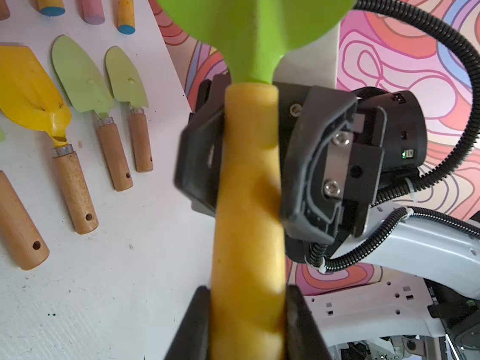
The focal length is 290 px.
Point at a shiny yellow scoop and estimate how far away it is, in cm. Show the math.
Position in the image: (9, 69)
Edges: (0, 108), (49, 76)
Apparent size = √((49 - 0)² + (108 - 76)²) = 59 px
True size ≈ 5.3 cm
Distance from the camera = focal length × true size / apparent size = 290 × 5.3 / 59 = 26.1 cm
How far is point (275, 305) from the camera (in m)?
0.079
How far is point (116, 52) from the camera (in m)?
0.434
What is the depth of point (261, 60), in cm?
9.3
